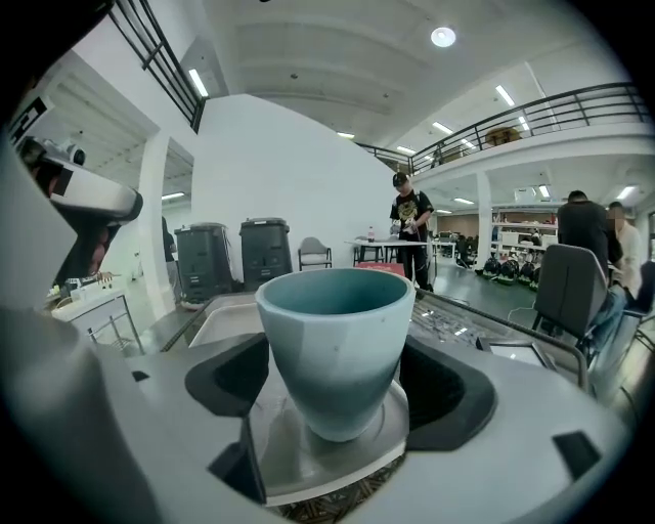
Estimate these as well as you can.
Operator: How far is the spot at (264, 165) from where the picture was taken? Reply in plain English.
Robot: Approximately 213 cm.
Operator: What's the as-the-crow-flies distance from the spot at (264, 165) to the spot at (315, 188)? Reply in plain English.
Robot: That's roughly 92 cm.
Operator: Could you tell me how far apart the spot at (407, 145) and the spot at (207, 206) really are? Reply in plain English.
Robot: I'd say 814 cm.
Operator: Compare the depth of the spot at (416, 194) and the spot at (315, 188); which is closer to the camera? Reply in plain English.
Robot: the spot at (416, 194)
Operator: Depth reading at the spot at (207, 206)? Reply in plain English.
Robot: I'd say 200 cm.
